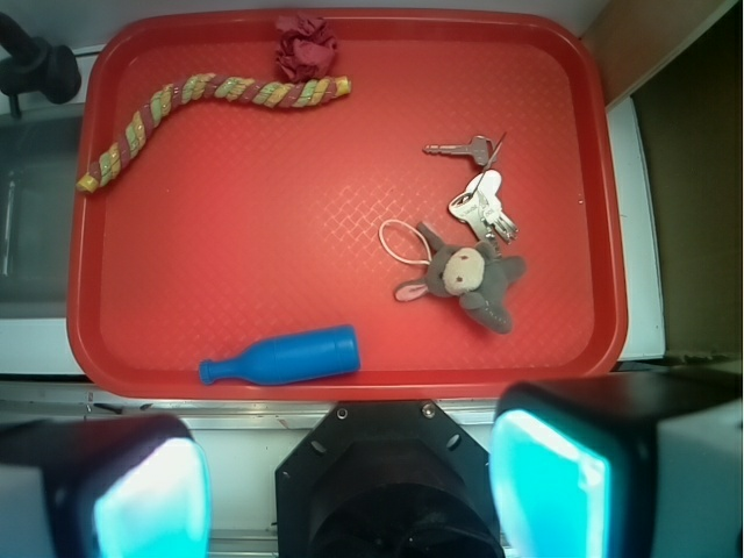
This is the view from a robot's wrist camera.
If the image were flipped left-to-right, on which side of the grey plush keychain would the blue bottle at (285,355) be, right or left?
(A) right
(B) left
A
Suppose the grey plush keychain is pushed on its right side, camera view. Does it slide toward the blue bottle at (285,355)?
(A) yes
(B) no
A
